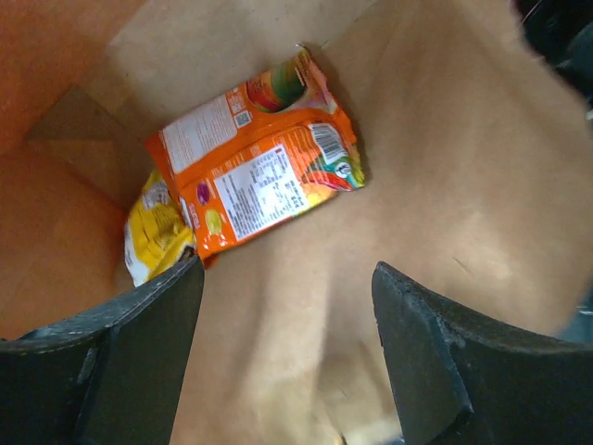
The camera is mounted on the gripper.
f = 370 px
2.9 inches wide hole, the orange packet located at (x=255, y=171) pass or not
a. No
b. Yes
a.
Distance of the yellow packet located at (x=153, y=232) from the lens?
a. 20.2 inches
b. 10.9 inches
b.
